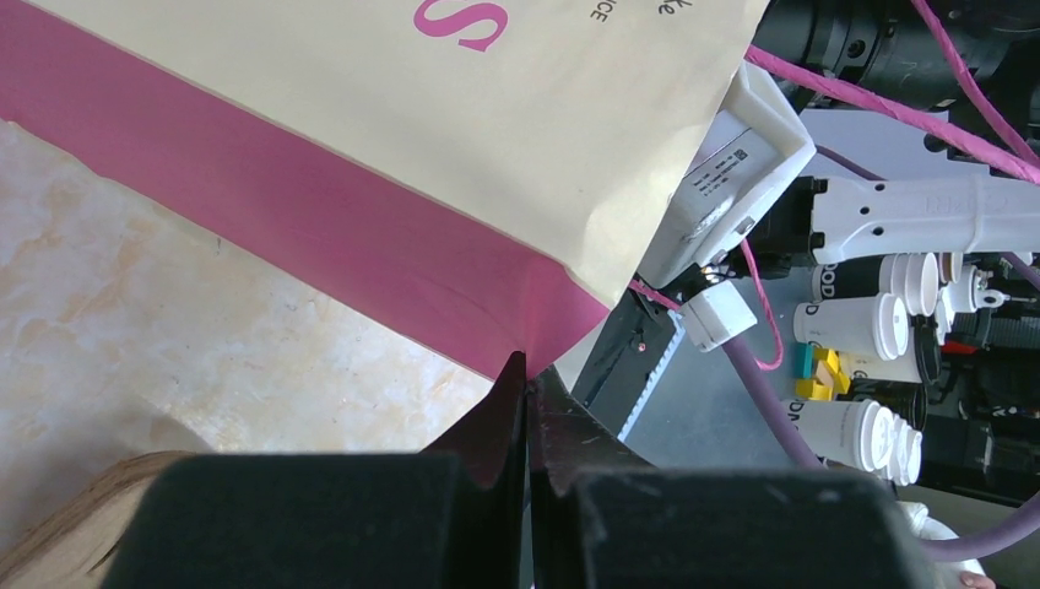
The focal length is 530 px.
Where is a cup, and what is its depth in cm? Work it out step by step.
Location: (857, 325)
Endpoints: (851, 298), (851, 352)
Span in pixels = 352 - 298 = 54 px
Physical span ≈ 7.4 cm
Distance from the camera = focal length * physical span / span in pixels = 530 * 7.4 / 54 = 72.6 cm
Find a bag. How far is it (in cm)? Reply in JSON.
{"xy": [434, 147], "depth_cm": 10.2}
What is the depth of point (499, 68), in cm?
10.5
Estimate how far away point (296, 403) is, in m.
0.315
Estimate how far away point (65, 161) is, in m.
0.244
